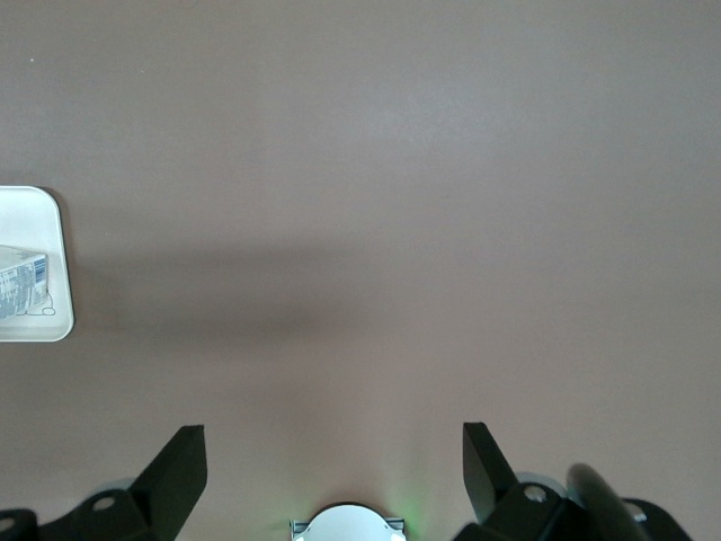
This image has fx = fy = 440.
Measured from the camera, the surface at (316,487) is 0.698 meters away.
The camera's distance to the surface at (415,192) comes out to 0.597 meters.
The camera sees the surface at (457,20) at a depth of 0.550 meters.
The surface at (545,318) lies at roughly 0.640 meters from the camera.
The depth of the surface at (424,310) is 0.634 meters.
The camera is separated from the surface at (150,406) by 0.661 meters.
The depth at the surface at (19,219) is 0.591 meters.
